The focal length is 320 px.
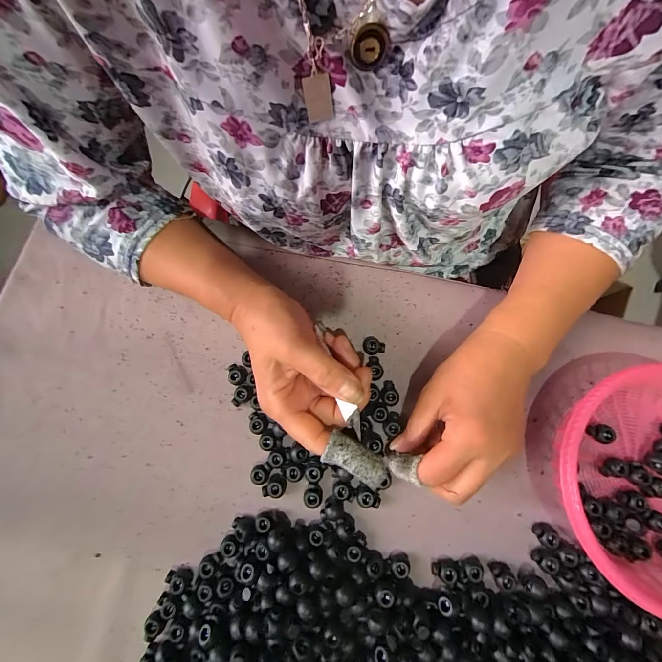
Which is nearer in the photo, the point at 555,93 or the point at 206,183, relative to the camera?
the point at 555,93

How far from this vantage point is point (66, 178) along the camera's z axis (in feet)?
0.757

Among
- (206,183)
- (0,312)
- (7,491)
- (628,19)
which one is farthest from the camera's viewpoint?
(0,312)

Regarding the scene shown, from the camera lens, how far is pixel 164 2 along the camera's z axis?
0.147 meters

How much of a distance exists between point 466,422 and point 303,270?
197mm

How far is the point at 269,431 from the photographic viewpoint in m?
0.279

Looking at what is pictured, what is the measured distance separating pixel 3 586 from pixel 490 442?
0.403 metres

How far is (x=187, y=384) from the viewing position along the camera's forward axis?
29.6cm

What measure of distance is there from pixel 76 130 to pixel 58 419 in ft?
0.798

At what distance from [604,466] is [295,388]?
269 mm

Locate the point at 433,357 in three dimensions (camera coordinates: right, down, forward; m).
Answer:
(0.095, 0.024, 0.294)

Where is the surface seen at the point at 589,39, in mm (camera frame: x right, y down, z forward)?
(125, -142, 154)

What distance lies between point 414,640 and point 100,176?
1.326 feet

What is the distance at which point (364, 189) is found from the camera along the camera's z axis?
23.1cm

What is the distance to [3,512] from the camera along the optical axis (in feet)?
0.914

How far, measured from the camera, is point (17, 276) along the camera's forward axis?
12.87 inches

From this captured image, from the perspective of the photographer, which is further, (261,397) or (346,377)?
(261,397)

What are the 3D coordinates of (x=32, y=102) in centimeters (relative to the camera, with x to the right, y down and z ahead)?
(-17.7, -13.5, 18.8)

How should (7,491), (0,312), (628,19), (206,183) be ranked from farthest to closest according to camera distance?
1. (0,312)
2. (7,491)
3. (206,183)
4. (628,19)

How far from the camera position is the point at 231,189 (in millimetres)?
226

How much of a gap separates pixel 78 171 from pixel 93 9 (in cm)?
10.1

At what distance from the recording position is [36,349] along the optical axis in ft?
1.016

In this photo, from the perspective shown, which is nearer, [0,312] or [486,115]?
[486,115]
